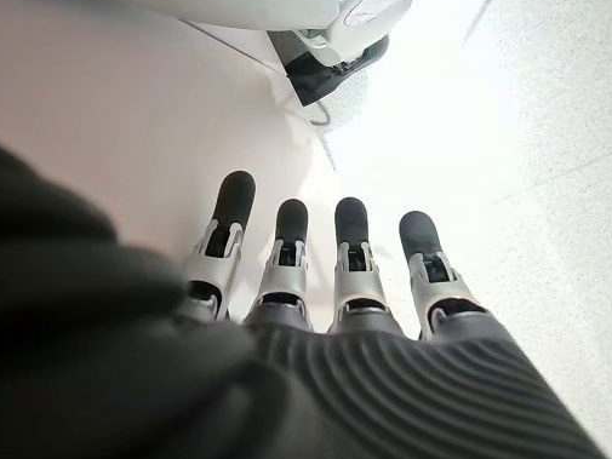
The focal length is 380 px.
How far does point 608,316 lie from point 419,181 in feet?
1.074

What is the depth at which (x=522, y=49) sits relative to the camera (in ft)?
1.628

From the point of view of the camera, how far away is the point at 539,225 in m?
0.563

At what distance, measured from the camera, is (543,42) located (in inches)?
19.31

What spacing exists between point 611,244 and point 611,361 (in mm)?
181

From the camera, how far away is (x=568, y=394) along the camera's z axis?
628 millimetres

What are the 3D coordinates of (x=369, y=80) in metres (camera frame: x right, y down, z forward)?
(0.093, -0.221, 0.546)

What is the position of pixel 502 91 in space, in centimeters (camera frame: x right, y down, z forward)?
(26.7, -19.0, 51.6)

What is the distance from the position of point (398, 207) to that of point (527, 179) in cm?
17.8

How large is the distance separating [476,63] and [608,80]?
0.526 ft

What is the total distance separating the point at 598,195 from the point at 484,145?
16.1cm

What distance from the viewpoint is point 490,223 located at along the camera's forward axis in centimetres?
57.3

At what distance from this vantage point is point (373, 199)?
59.1 cm

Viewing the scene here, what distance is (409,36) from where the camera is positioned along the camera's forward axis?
51.6 cm

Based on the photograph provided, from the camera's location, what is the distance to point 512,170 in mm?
546

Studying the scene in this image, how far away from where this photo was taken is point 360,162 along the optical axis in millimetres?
580

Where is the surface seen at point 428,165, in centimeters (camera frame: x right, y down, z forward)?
(18.2, -9.7, 56.4)

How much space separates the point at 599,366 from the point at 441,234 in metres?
0.297
